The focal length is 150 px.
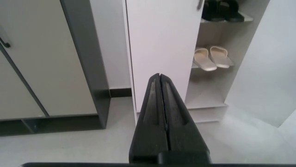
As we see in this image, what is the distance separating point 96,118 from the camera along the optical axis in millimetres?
843

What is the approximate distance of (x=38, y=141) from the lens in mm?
795

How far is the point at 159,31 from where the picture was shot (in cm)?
50.3

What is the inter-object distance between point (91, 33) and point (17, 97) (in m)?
0.408

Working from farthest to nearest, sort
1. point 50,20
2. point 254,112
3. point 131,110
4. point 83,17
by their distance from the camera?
point 131,110, point 254,112, point 83,17, point 50,20

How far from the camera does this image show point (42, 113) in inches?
28.16

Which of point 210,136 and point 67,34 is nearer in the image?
point 67,34

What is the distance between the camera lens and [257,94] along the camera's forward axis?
649mm

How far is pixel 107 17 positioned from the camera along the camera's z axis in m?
0.712

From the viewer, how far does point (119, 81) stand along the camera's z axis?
95.4 cm

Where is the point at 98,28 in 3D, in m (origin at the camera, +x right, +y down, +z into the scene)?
(-0.238, -0.274, 0.739)

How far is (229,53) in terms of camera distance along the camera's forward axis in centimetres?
71.6

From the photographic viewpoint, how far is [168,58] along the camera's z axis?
1.890 ft

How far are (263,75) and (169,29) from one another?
1.375 feet

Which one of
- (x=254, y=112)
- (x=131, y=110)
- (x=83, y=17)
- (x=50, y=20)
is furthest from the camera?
(x=131, y=110)

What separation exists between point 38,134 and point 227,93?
1.007 meters

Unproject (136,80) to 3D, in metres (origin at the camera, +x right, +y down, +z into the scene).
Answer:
(-0.045, -0.020, 0.626)

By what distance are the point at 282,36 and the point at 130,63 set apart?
518 millimetres

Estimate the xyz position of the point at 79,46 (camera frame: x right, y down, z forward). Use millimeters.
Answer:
(-233, -132, 523)

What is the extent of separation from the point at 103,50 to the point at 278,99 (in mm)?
822

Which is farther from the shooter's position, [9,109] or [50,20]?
[9,109]

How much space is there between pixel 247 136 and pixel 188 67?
536 mm
